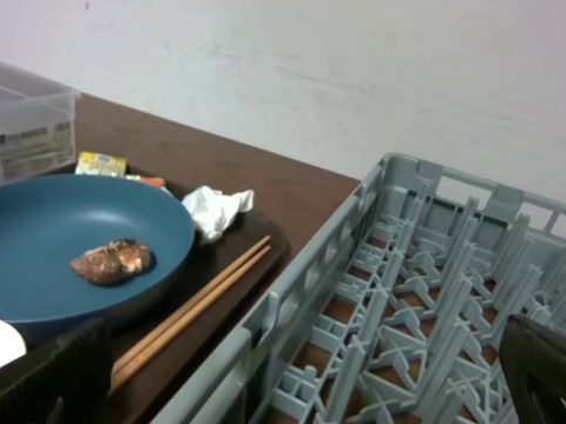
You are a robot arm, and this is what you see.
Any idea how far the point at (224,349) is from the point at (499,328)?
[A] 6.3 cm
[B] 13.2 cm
[B]
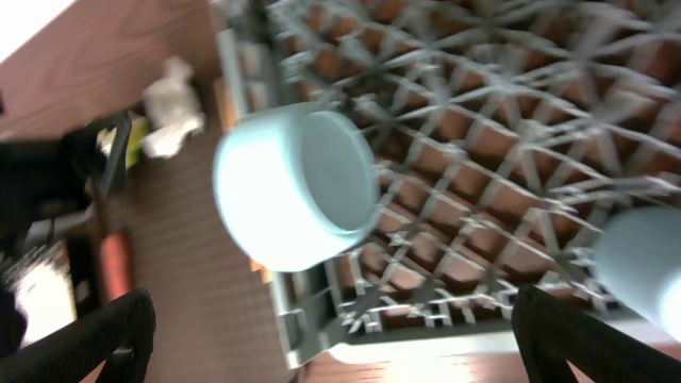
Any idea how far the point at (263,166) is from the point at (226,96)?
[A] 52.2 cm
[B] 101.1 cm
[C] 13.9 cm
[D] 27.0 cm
[D]
